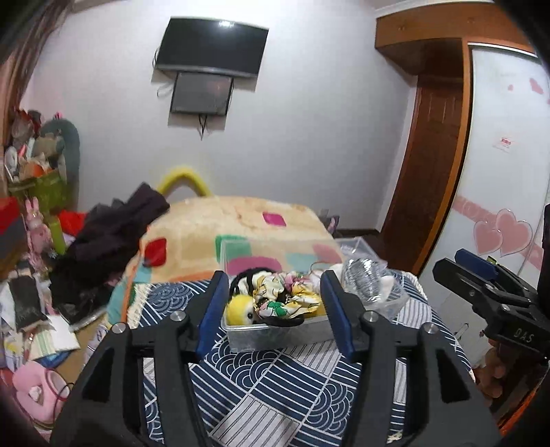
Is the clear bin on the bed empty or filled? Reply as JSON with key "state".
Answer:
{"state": "filled"}
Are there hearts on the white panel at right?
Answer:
Yes, pink hearts.
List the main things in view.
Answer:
Bed, clear bin, wall-mounted screen, door, dark clothing, robot grippers
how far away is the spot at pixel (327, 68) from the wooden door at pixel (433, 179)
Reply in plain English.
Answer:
distance from the wooden door at pixel (433, 179) to the spot at pixel (327, 68) is roughly 139.2 centimetres
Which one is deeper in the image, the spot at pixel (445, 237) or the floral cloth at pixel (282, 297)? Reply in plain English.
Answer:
Given the floral cloth at pixel (282, 297) and the spot at pixel (445, 237), the farther one from the lens is the spot at pixel (445, 237).
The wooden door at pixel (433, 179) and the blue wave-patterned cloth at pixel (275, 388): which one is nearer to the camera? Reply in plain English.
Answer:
In the comparison between the wooden door at pixel (433, 179) and the blue wave-patterned cloth at pixel (275, 388), the closer to the camera is the blue wave-patterned cloth.
